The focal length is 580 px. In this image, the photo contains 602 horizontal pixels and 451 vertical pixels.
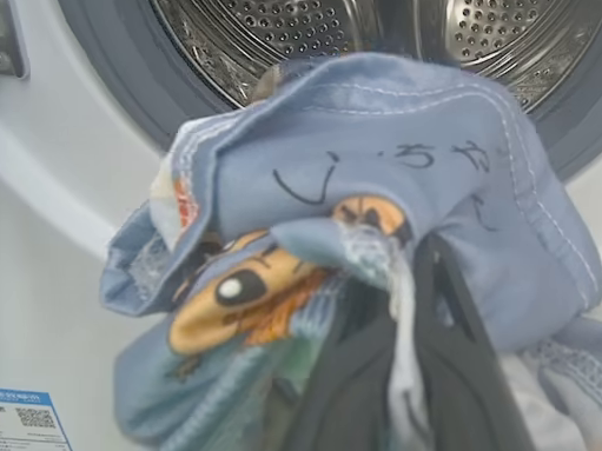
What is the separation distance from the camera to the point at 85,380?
447mm

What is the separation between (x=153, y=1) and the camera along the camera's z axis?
1.001 feet

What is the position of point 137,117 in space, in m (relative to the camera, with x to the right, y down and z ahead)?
(-0.084, -0.057, 0.318)

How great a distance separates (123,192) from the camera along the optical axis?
350mm

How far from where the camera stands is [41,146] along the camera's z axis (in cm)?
33.2

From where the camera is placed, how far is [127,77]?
0.304 meters

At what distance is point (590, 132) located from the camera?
29.5 centimetres

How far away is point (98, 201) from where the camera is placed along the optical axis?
0.353m

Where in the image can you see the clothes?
(376, 163)

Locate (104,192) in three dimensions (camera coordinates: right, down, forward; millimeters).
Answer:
(-108, -19, 350)

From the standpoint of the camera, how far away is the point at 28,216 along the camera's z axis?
347 mm
